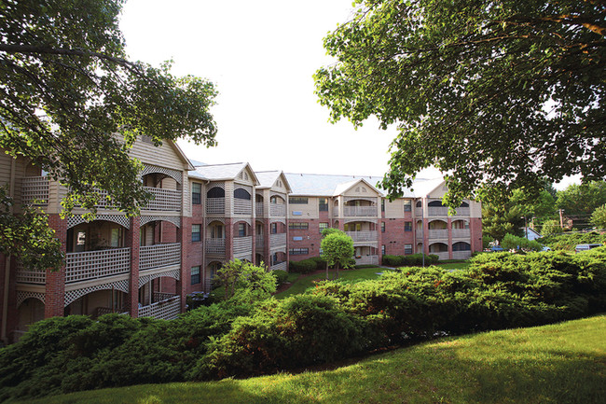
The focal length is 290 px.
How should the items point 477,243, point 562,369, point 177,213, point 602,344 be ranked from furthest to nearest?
point 477,243
point 177,213
point 602,344
point 562,369

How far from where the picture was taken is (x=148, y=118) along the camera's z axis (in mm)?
7508

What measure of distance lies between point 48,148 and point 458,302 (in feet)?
40.6

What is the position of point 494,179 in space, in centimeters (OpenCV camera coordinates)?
(583, -68, 897)

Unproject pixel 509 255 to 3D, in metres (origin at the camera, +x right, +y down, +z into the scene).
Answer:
(8.49, 2.18, 12.12)

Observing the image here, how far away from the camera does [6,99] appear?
20.9ft

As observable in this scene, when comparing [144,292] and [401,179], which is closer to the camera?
[401,179]

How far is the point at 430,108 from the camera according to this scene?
314 inches

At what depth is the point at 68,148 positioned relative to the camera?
7266 millimetres

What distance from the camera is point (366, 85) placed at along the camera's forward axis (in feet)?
23.8

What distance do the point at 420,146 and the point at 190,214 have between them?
1463cm

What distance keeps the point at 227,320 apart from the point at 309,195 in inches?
1072

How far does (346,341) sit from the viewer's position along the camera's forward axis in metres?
7.75

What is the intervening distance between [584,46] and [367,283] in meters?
7.92

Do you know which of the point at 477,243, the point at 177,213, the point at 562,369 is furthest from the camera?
the point at 477,243

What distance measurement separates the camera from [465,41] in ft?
21.9

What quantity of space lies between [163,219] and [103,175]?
9264 mm

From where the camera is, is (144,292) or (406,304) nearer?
(406,304)

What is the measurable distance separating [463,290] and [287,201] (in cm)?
2286

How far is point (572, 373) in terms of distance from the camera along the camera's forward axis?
18.6ft

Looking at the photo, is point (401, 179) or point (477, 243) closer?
point (401, 179)

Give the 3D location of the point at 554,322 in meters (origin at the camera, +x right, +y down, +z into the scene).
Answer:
(8.40, 4.02, 9.86)

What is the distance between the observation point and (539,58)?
6.04 meters
